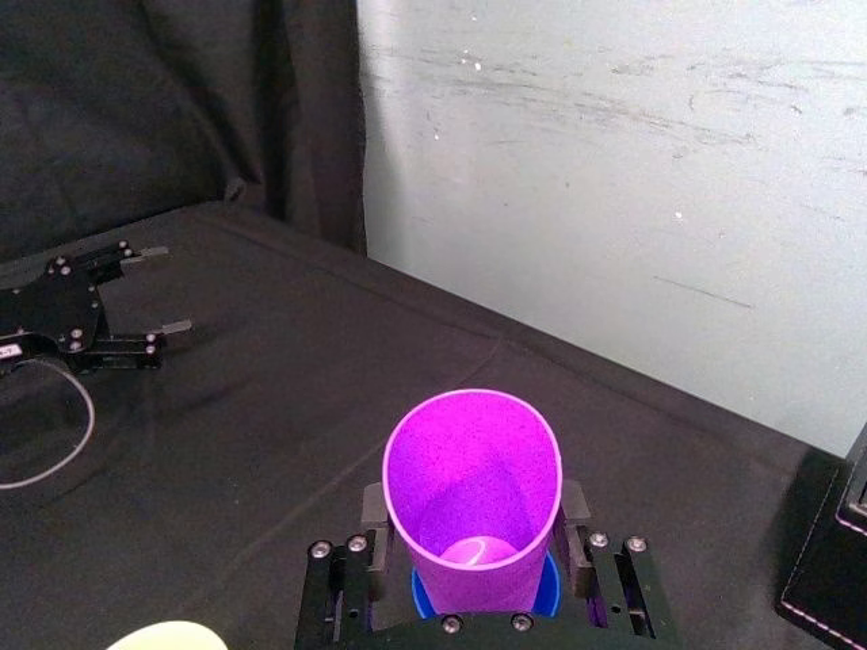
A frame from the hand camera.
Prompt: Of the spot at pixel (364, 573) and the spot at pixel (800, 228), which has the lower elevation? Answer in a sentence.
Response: It's the spot at pixel (800, 228).

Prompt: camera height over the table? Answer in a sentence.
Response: It's 301 mm up.

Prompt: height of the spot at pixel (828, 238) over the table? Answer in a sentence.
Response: It's 57 mm up.

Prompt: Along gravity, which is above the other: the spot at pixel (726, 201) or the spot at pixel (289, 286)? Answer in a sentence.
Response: The spot at pixel (726, 201) is higher.

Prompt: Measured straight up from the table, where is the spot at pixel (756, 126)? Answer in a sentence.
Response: It's 153 mm up.

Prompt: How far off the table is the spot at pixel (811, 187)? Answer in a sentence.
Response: Its height is 104 mm.

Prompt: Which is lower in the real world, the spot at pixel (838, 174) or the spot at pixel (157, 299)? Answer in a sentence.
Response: It's the spot at pixel (157, 299).

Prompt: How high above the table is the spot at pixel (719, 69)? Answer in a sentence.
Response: Its height is 203 mm.

